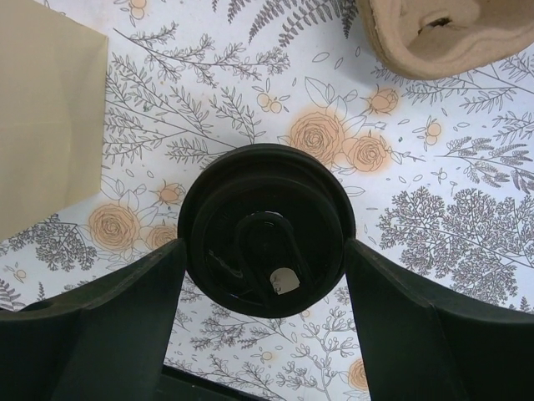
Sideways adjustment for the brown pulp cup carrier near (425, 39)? Something like 9.8 cm to the right.
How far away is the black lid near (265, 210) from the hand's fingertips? About 1.6 cm.
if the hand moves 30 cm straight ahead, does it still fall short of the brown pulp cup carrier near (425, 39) no
